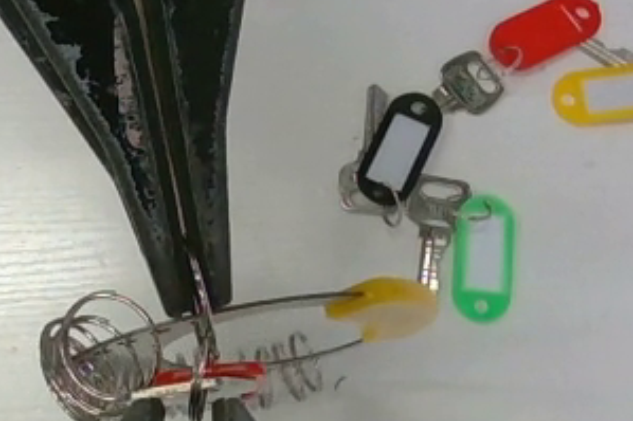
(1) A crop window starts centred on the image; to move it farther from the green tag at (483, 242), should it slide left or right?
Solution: left
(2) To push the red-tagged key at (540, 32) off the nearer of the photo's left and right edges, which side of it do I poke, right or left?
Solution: left
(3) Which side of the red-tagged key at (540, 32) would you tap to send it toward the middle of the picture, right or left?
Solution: right
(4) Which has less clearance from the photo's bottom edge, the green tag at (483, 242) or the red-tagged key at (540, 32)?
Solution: the green tag
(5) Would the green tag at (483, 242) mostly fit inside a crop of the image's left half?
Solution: no
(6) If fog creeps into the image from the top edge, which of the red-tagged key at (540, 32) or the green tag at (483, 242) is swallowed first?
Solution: the red-tagged key
